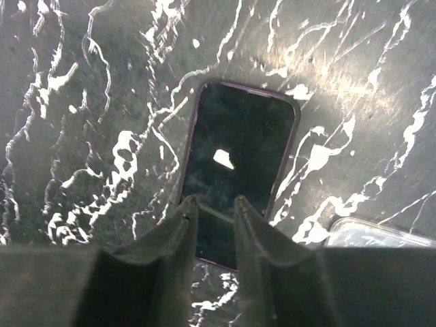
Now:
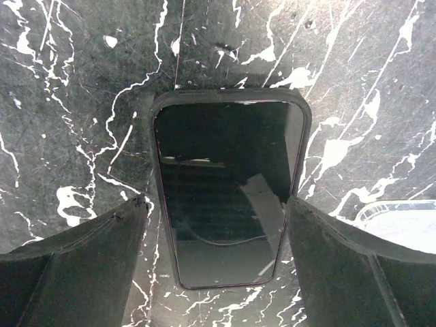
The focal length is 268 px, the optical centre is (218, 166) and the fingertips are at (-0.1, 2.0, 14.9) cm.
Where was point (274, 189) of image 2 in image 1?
[265, 172]
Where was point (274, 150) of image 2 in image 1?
[271, 134]
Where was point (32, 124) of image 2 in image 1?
[130, 80]
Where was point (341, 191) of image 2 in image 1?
[320, 196]
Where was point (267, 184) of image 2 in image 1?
[260, 165]
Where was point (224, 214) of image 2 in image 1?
[225, 181]
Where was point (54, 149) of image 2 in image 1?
[134, 101]
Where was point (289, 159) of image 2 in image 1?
[282, 146]
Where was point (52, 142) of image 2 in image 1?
[135, 95]
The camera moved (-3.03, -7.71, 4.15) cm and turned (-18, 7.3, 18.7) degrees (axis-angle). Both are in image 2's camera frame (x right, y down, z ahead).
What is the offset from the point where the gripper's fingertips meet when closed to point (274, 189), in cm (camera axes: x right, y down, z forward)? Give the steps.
In image 1: (265, 172)
Lens distortion: small
With the camera's turn undone = (265, 172) rotated by (18, -7.3, -18.7) degrees = (218, 77)
Shift in y = 77 - 189 = -112 px
Pixels from centre = 77 - 166 = -89 px
Depth = (focal length · move down - pixels from centre · move ahead) / shift = (268 · (-7.71) - (-89) · 4.15) / (-112) = (-2066.28 - (-369.35)) / (-112) = -1696.93 / (-112) = 15.2 cm
Right of the camera = (x - centre x) · depth / focal length = (274 - 218) · 15.2 / 268 = 3.2 cm
Down from the camera = (y - centre y) · depth / focal length = (189 - 166) · 15.2 / 268 = 1.3 cm
Offset = (right, down, depth) - fingertips = (3.2, 1.3, 15.2) - (-0.1, 2.0, 14.9) = (3.3, -0.7, 0.3) cm
If I closed now, would that point be between the fingertips? maybe
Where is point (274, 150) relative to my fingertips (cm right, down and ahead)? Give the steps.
In image 1: (271, 134)
Lens distortion: small
With the camera's turn undone = (271, 134) rotated by (18, -7.3, -18.7) degrees = (211, 33)
Shift in y = 33 - 150 = -117 px
Pixels from centre = 33 - 166 = -133 px
Depth = (focal length · move down - pixels from centre · move ahead) / shift = (268 · (-7.71) - (-133) · 4.15) / (-117) = (-2066.28 - (-551.95)) / (-117) = -1514.33 / (-117) = 12.9 cm
Right of the camera = (x - centre x) · depth / focal length = (274 - 218) · 12.9 / 268 = 2.7 cm
Down from the camera = (y - centre y) · depth / focal length = (150 - 166) · 12.9 / 268 = -0.8 cm
Offset = (right, down, depth) - fingertips = (2.7, -0.8, 12.9) - (-0.1, 2.0, 14.9) = (2.8, -2.8, -2.0) cm
If I closed now, would that point be between the fingertips? no
